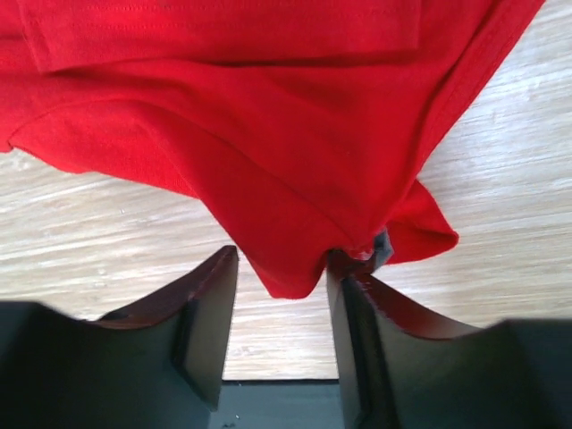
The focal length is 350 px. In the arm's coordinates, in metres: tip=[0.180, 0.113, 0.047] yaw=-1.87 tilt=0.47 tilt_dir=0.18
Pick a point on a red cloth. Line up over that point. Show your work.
Red cloth: at (295, 113)
Spot straight below the gripper: (284, 249)
Error right in the image ≈ 0.000 m
Error up in the image ≈ 0.055 m
Image right, in the arm's axes = (cos(yaw), sin(yaw)) = (cos(-1.87), sin(-1.87)) = (-0.295, -0.956)
Image up, in the arm's axes = (-sin(yaw), cos(yaw)) = (0.956, -0.295)
Move = error right × image right + error up × image up = 0.000 × (-0.295, -0.956) + 0.055 × (0.956, -0.295) = (0.053, -0.016) m
Target = tip + move = (0.180, 0.113) + (0.053, -0.016) = (0.233, 0.097) m
Length of the move = √(0.053² + (-0.016)²) = 0.055 m
Lined up already (within 0.02 m)? 0.055 ≥ 0.02, so no
